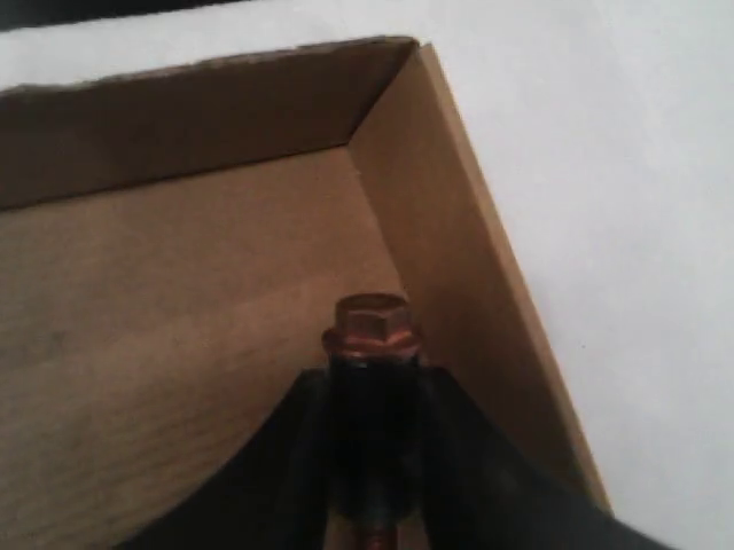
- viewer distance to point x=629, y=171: 21.1 cm
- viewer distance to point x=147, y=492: 13.5 cm
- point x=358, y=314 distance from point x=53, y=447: 8.3 cm
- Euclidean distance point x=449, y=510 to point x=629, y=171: 16.7 cm
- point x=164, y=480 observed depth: 13.7 cm
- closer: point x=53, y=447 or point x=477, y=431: point x=477, y=431
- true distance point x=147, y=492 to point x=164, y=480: 0.4 cm
